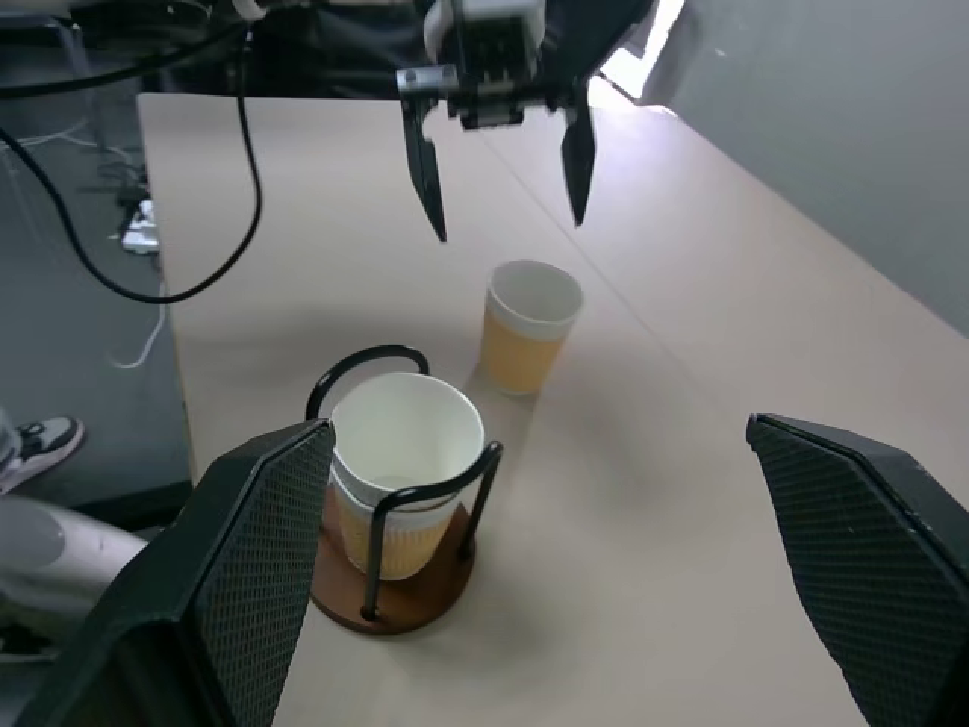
Would a gripper starting at the right edge of the image have less or more risk of hitting the shoe than one at the left edge? -> less
If every pixel's x is replaced by the image width minus x, which side of the tan paper cup does the shoe land on, left or right? -> right
